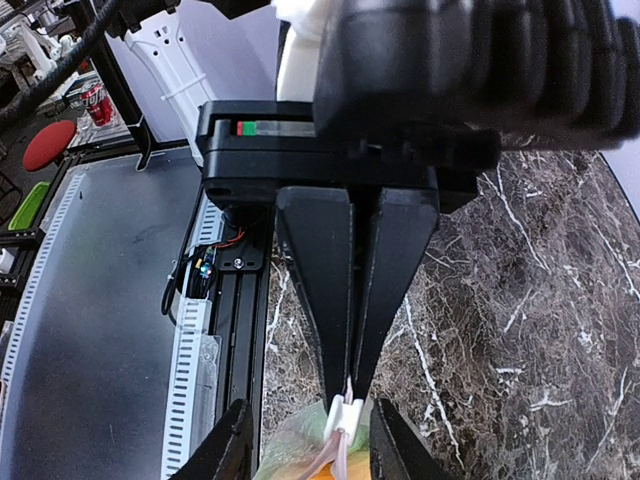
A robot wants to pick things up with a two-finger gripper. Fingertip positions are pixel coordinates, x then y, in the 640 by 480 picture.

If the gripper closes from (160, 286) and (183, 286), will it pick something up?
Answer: Yes

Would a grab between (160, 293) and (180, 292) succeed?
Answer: Yes

